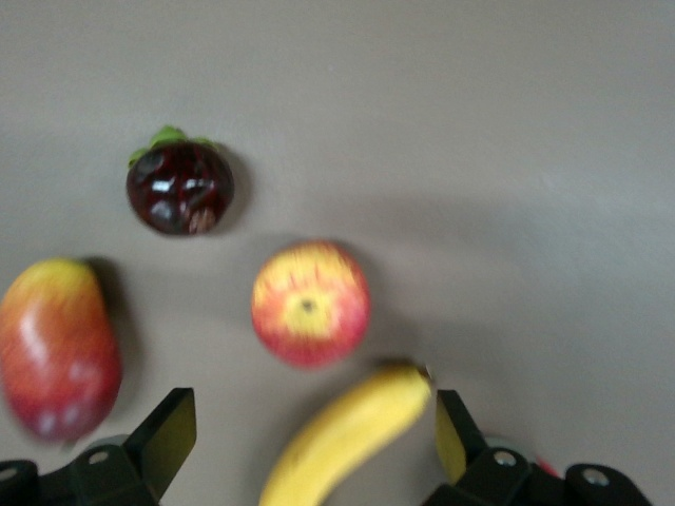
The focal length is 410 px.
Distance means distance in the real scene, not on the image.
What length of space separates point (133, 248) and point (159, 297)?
3.9 cm

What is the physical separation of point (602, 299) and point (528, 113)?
140 mm

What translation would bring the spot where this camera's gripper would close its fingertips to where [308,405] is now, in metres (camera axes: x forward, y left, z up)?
(0.135, 0.013, -0.046)

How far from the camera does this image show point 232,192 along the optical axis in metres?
0.249

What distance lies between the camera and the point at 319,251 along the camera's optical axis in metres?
0.228

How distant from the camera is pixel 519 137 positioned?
27.1 centimetres

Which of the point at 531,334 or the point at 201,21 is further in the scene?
the point at 531,334

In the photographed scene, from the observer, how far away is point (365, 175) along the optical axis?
0.903ft

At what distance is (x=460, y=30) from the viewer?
262 millimetres

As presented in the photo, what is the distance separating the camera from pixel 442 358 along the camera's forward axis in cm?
29.3

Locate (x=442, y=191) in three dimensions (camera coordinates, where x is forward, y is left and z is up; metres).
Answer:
(0.276, -0.069, 0.045)

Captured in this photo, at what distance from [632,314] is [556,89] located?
166 mm

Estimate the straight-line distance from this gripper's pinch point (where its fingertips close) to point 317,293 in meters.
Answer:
0.073

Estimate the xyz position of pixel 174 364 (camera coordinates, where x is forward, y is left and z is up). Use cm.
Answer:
(29.5, 12.1, -7.7)

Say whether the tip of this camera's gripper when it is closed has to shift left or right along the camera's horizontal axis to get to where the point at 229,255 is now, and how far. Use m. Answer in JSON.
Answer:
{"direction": "left", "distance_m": 0.067}

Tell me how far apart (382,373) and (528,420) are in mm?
117

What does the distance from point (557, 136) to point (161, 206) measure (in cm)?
25.4

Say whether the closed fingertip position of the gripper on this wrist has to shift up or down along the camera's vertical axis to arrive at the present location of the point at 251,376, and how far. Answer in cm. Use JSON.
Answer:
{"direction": "down", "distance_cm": 2.4}

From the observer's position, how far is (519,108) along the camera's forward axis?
0.880 feet

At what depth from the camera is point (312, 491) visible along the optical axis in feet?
0.876

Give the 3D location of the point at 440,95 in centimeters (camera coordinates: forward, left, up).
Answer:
(26.7, -6.5, 10.7)

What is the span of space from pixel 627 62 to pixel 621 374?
21.4 cm

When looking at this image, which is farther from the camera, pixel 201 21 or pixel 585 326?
pixel 585 326

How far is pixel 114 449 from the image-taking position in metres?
0.108

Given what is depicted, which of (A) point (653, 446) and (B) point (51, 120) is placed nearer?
(B) point (51, 120)
